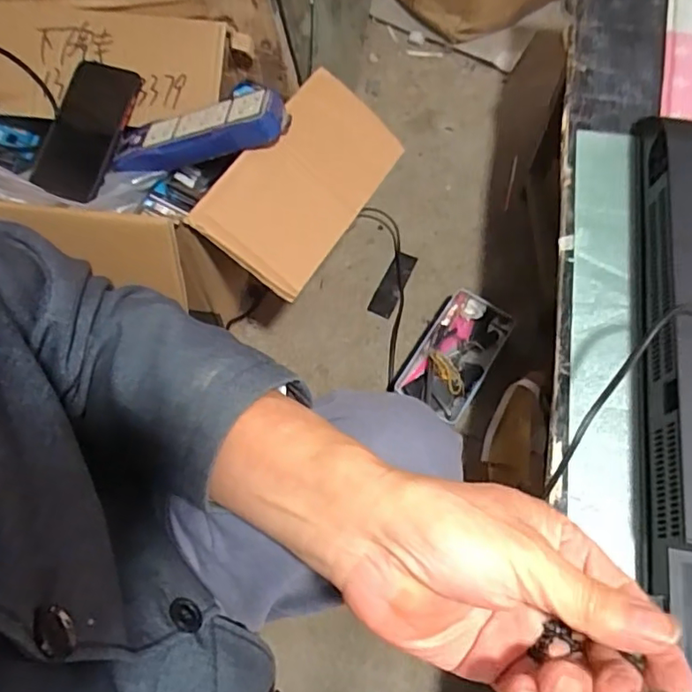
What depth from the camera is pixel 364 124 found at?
643 mm

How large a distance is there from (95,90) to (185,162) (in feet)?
1.137

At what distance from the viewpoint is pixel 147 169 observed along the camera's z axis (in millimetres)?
613

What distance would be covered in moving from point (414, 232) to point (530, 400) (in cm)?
34.8

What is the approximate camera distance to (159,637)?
307mm

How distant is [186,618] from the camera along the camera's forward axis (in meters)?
0.330

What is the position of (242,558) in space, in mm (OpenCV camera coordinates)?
(-62, 127, 345)

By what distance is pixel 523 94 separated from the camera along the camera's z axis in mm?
1022

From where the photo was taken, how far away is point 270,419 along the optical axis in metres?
0.298

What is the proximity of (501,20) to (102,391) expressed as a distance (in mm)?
992

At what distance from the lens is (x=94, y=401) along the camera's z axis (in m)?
0.349

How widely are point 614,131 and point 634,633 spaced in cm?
55.8

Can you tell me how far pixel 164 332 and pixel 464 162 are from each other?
30.19 inches

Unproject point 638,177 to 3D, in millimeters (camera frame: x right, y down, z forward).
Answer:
(292, -168, 577)

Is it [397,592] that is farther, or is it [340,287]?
[340,287]

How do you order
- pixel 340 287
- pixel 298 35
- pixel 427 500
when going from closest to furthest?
1. pixel 427 500
2. pixel 298 35
3. pixel 340 287

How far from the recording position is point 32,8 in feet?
2.106

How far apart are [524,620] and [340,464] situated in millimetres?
105

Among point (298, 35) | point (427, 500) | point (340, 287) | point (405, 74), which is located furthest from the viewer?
point (405, 74)

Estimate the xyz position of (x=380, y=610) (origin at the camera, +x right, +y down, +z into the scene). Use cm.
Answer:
(1.5, 11.3, 24.7)

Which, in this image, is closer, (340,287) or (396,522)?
(396,522)

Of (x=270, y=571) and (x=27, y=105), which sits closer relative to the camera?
(x=270, y=571)

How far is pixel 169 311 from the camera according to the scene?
0.361 metres
